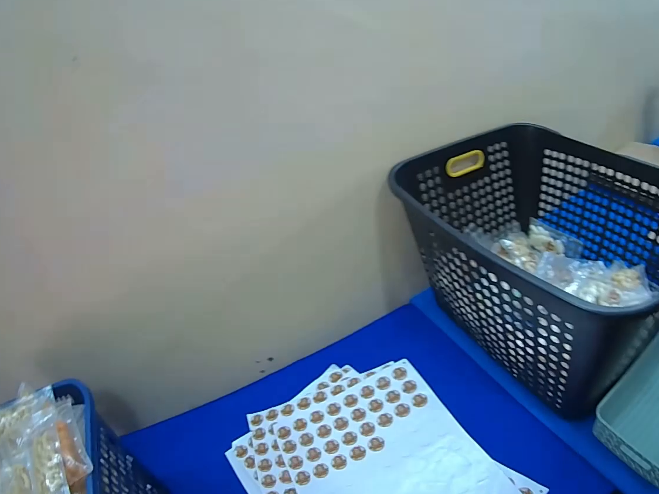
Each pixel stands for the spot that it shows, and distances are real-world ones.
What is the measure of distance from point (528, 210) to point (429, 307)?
35.9 centimetres

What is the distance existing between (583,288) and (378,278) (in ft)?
1.470

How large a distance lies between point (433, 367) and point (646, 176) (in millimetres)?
583

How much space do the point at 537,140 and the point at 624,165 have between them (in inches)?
9.19

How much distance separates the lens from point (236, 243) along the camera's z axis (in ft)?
2.286

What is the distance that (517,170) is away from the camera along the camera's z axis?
30.33 inches

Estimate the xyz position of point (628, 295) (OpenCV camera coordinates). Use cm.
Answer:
(54.2, 10.4, 49.3)

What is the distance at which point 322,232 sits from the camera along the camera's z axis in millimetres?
730

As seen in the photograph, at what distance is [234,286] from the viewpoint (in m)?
0.718

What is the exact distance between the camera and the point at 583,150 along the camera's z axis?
24.16 inches

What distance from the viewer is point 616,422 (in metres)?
0.411

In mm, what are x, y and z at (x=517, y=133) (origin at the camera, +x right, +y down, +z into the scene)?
(432, -266, 728)

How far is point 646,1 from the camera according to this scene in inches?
30.78

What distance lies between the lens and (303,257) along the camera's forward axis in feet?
2.375

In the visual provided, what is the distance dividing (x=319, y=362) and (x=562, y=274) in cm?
58.9

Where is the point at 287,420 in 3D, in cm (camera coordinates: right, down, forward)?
(-9.9, 35.9, 68.6)

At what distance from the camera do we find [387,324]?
808mm

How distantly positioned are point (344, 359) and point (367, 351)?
2.19 inches
